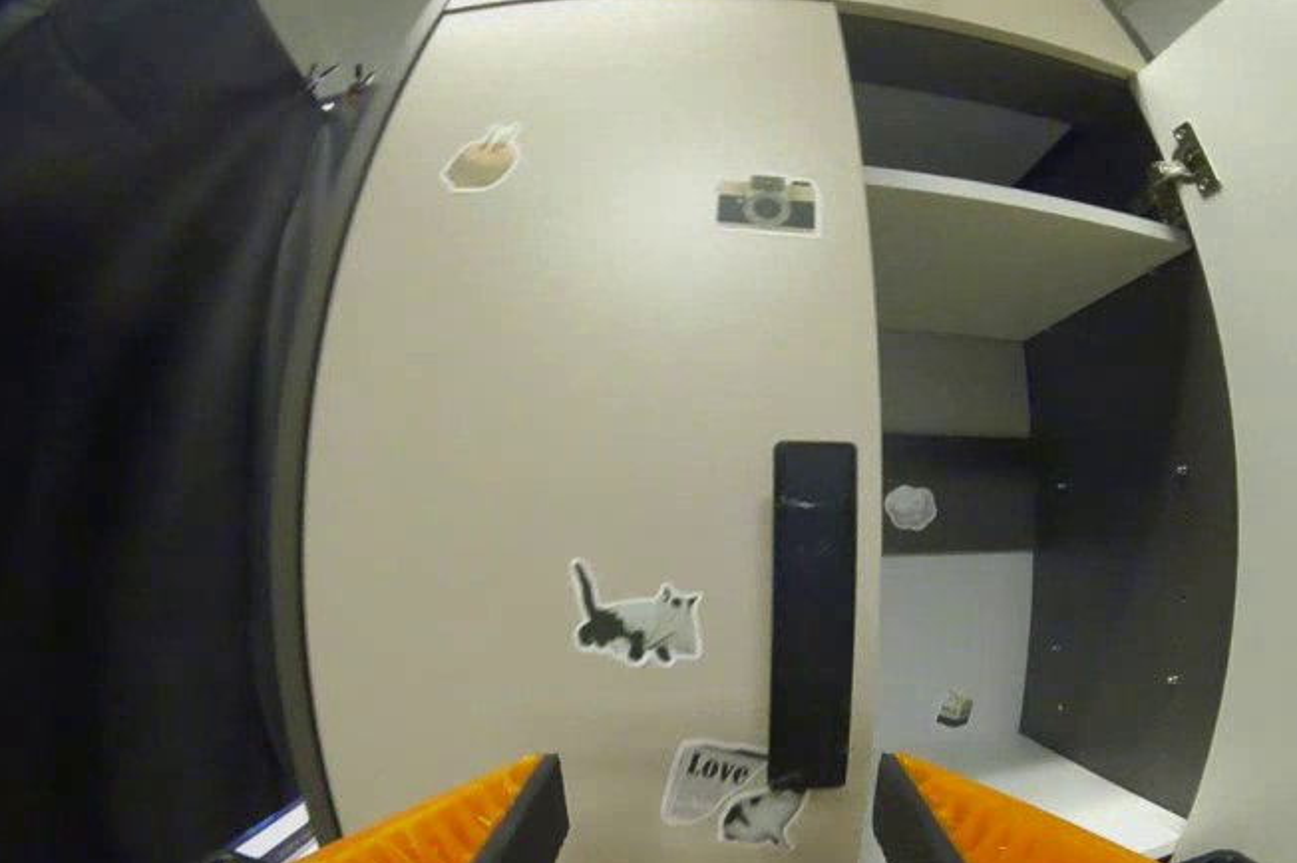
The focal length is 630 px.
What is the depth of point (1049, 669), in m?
0.519
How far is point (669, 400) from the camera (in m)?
0.251
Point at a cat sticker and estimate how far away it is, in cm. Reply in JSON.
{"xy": [639, 629], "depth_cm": 24.2}
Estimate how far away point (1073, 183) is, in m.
0.424
